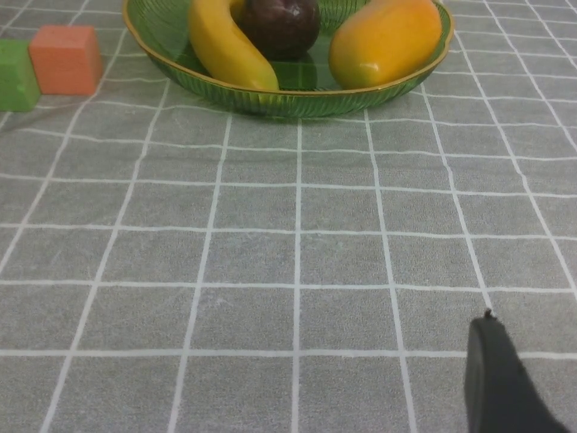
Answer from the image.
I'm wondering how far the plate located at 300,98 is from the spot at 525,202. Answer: 15.6cm
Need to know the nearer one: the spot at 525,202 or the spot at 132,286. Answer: the spot at 132,286
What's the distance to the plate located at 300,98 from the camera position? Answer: 35.5cm
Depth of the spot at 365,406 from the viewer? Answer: 23.0cm
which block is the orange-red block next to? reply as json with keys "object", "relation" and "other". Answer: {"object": "orange-red block", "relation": "next to", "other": "green block"}
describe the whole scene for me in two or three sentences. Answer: a grey surface with a white grid pattern fills most of the view. at the top there's a green dish with a gold-coloured rim holding some fruit, and a couple of coloured blocks sit off to its left. a dark gripper finger pokes in at the lower right.
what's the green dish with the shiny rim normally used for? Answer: holding or serving food
